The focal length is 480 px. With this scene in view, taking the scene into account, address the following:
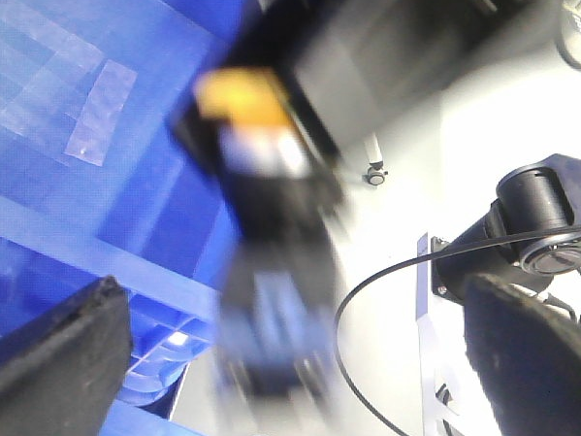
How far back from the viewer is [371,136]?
0.508ft

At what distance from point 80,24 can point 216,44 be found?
154mm

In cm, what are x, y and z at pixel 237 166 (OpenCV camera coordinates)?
(-1.4, -1.4, 12.8)

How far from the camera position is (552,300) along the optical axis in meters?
0.482

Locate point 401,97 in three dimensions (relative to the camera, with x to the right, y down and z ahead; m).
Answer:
(0.033, -0.036, 0.140)

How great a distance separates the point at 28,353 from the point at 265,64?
0.315ft

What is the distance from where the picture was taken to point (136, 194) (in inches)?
16.11

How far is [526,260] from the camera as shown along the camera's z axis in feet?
1.399

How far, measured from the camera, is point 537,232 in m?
0.414

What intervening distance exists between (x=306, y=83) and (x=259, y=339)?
0.071 meters

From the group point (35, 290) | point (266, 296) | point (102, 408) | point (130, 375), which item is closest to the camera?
point (102, 408)

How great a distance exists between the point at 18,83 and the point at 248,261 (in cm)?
36.9

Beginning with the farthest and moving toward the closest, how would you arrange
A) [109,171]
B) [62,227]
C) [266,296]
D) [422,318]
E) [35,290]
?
1. [422,318]
2. [109,171]
3. [35,290]
4. [62,227]
5. [266,296]

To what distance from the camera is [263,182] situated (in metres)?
0.126

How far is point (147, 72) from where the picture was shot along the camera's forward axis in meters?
0.482

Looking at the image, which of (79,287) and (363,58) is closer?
(363,58)

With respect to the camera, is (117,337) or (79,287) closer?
(117,337)

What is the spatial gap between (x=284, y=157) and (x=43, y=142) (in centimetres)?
33.0

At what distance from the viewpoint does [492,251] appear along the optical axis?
18.10 inches

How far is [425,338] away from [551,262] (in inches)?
6.66

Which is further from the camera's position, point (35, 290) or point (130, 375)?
point (130, 375)

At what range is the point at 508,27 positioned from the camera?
115 mm

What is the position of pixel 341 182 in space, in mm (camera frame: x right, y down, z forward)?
(16, -11, 145)
